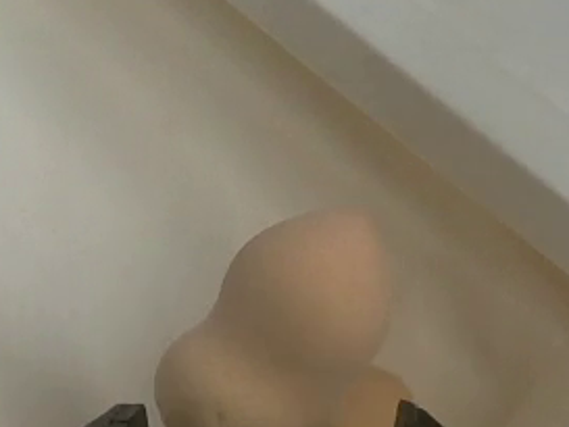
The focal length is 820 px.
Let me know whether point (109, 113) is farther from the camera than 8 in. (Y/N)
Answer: Y.
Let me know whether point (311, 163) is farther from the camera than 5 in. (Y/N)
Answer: Y.
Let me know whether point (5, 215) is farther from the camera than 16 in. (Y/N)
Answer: N.
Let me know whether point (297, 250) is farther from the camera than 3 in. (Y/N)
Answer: Y.
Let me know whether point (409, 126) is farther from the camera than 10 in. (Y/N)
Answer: N.
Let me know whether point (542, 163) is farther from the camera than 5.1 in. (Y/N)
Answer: Y.
